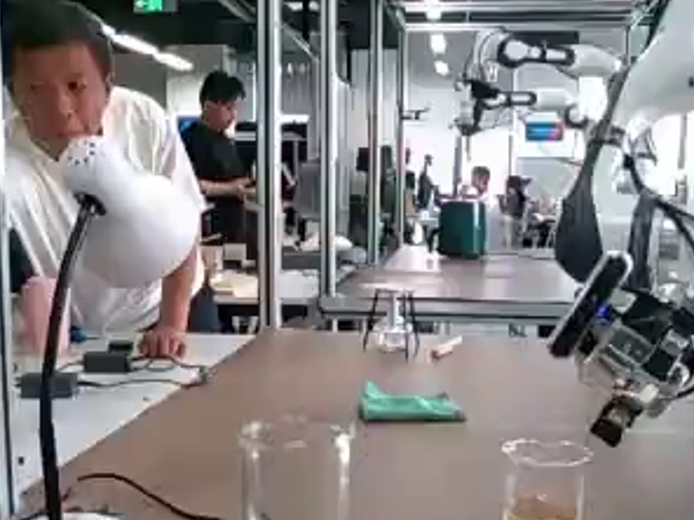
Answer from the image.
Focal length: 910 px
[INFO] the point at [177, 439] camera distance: 1149 mm.
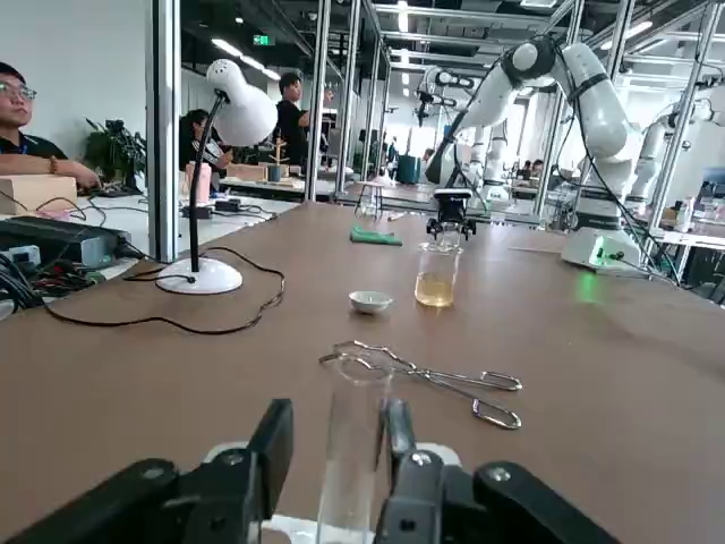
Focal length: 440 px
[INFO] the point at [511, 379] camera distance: 523 mm.
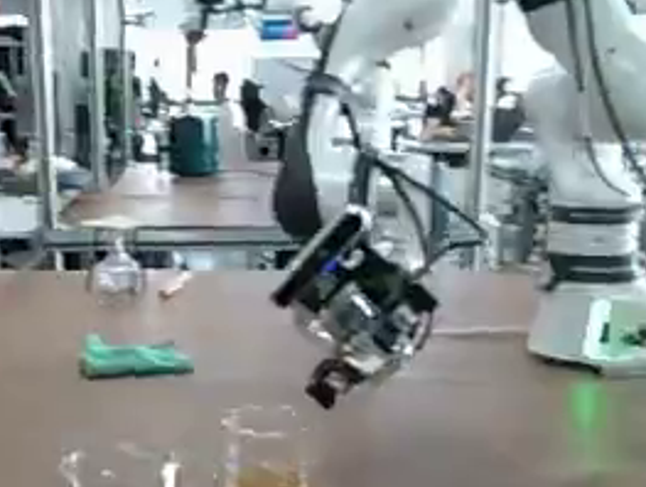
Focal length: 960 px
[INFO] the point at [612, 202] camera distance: 1296 mm.
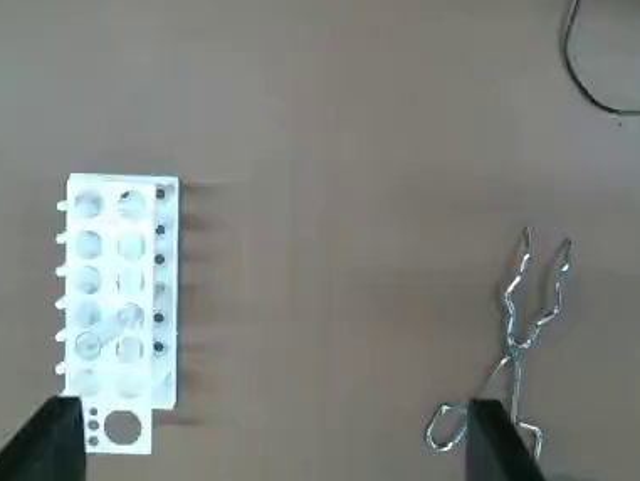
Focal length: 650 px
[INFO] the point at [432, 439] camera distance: 641 mm.
